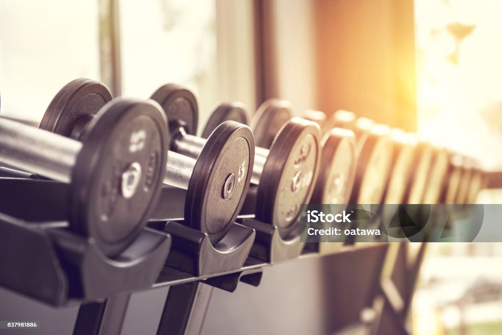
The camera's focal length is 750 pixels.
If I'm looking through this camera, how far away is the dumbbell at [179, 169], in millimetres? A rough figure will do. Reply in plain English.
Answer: I'd estimate 1013 millimetres.
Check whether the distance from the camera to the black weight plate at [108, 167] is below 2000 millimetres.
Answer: yes
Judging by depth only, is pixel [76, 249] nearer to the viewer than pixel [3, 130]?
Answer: yes
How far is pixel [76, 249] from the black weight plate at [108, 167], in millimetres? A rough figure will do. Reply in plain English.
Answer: I get 90 millimetres.
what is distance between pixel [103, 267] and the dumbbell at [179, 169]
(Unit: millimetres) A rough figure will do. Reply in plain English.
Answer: 268 millimetres or so.
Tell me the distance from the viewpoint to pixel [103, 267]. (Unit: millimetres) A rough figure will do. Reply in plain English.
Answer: Somewhere near 771 millimetres.
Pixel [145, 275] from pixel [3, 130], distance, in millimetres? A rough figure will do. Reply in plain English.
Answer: I get 244 millimetres.
